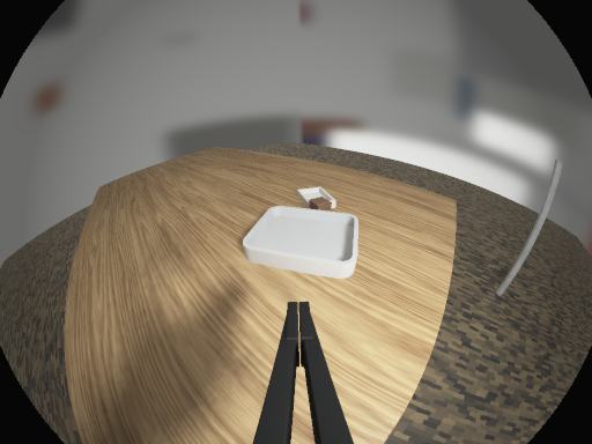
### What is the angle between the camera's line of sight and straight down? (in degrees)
59

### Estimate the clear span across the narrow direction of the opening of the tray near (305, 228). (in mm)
145

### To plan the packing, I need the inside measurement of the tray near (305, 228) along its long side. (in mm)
177

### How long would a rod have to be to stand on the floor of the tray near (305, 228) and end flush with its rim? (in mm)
21

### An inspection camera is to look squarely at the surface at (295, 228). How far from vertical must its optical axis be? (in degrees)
0

